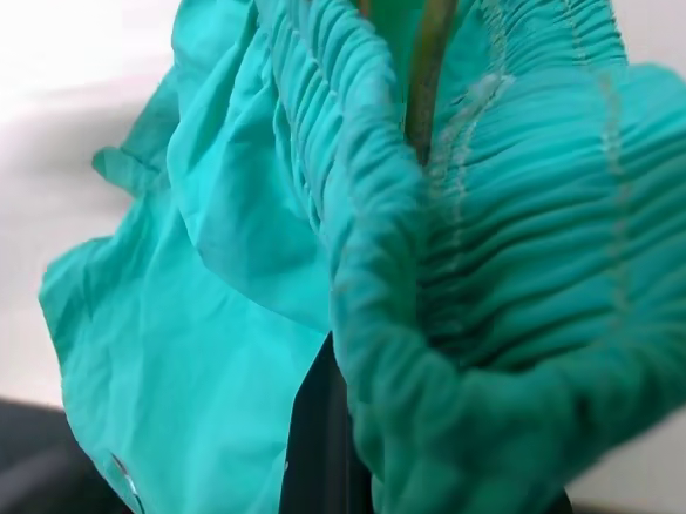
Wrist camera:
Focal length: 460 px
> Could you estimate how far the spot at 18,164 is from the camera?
36.6 centimetres.
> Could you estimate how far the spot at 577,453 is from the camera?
6.4 centimetres.
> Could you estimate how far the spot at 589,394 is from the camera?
6.7 centimetres.
